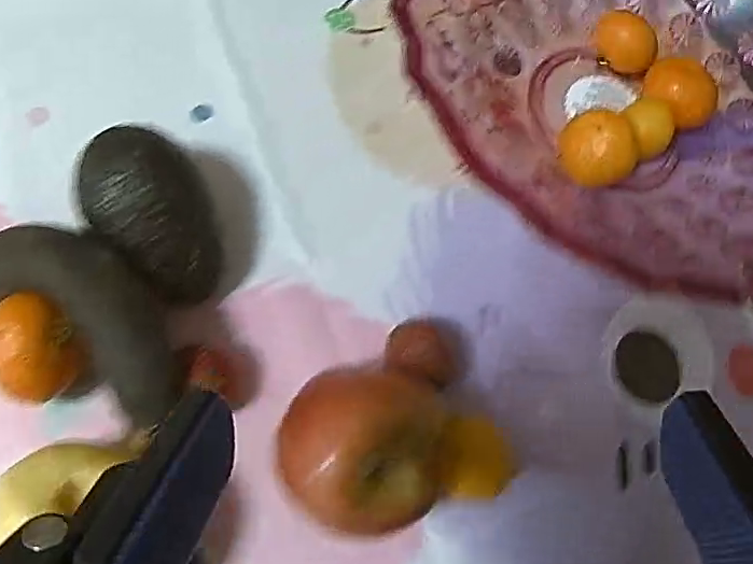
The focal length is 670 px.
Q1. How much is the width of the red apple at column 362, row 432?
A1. It measures about 2.3 inches.

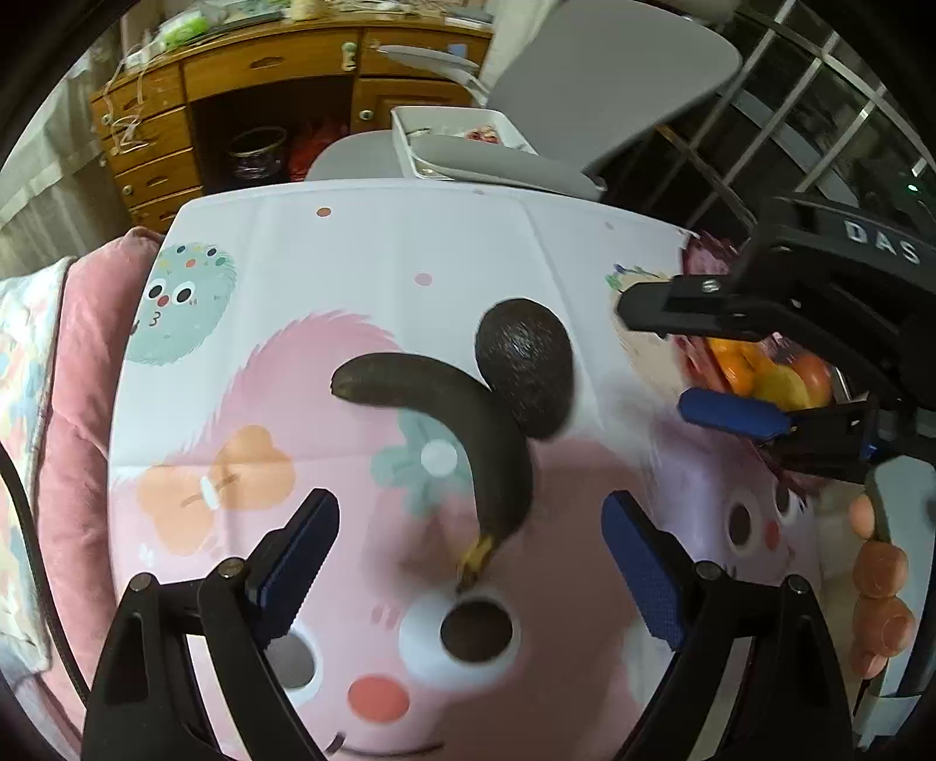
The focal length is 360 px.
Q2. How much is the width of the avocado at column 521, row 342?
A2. It measures about 2.1 inches.

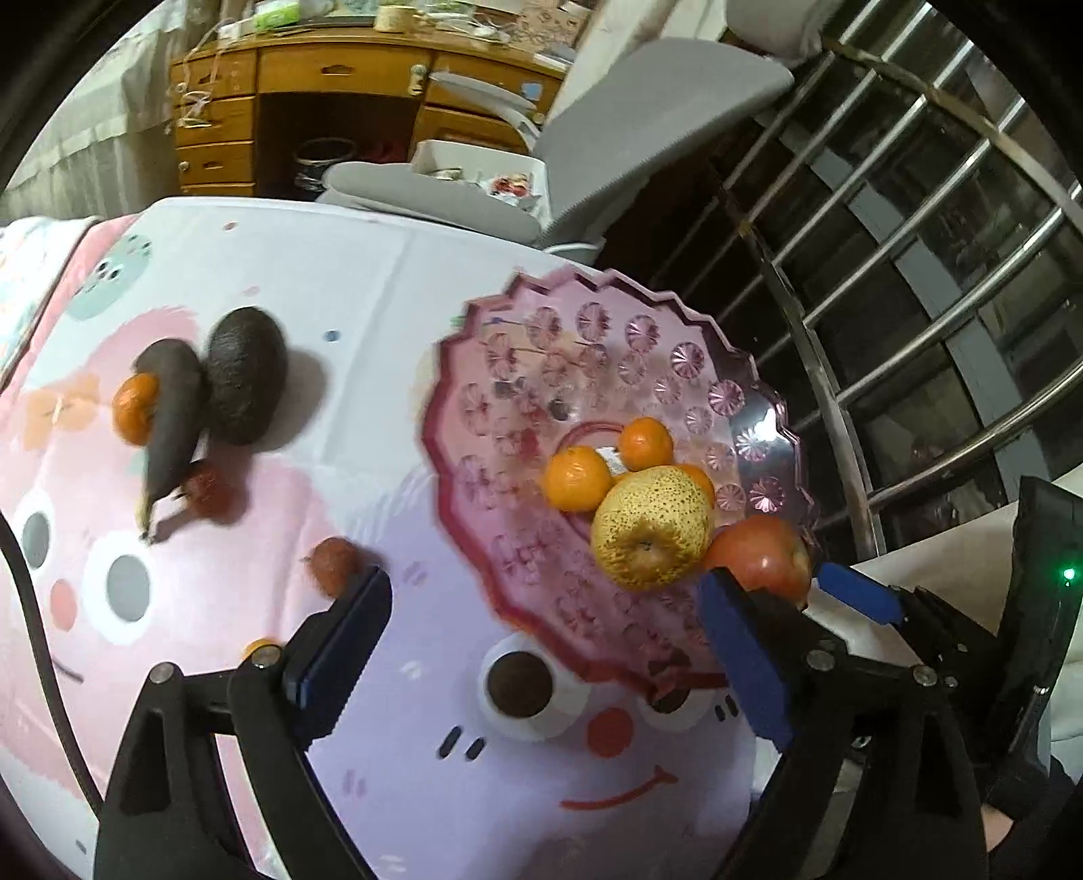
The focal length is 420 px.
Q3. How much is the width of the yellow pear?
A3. It measures about 2.6 inches.

